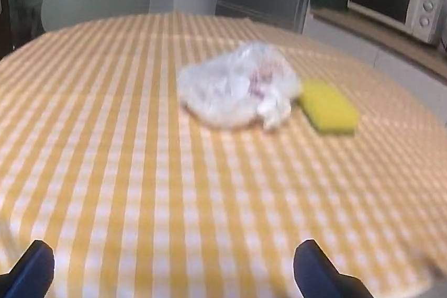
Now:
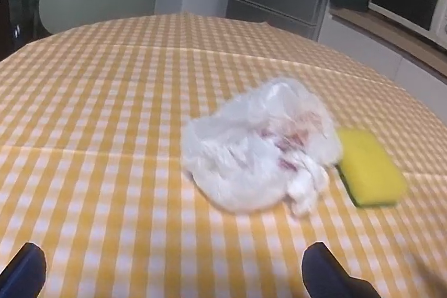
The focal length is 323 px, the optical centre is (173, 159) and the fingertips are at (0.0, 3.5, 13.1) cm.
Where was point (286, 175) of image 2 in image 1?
[256, 100]
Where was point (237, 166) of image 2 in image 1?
[219, 95]
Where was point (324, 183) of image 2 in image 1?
[287, 110]
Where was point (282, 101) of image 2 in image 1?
[253, 58]
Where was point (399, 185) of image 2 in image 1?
[353, 116]
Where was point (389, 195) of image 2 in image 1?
[344, 122]
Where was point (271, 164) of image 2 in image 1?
[244, 91]
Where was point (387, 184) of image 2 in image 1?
[342, 115]
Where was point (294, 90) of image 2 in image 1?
[262, 50]
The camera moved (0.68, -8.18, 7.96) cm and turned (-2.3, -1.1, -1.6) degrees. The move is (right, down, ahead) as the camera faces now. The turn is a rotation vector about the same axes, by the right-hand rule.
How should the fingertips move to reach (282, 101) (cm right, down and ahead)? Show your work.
Same point in image 1: (253, 58)
Lens distortion: too large to triangulate
Depth ≈ 27.5 cm
Right of the camera ≈ 9.7 cm
Down from the camera ≈ -5.2 cm
Offset = (right, down, depth) − fingertips = (9.7, -5.2, 27.5) − (0.0, 3.5, 13.1) = (9.7, -8.7, 14.4) cm
Between the fingers? no
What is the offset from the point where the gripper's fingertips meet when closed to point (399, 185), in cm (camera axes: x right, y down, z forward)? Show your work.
Same point in image 1: (353, 116)
Lens distortion: too large to triangulate
Depth ≈ 25.0 cm
Right of the camera ≈ 21.3 cm
Down from the camera ≈ 2.4 cm
Offset = (right, down, depth) − fingertips = (21.3, 2.4, 25.0) − (0.0, 3.5, 13.1) = (21.3, -1.1, 11.9) cm
Between the fingers? no
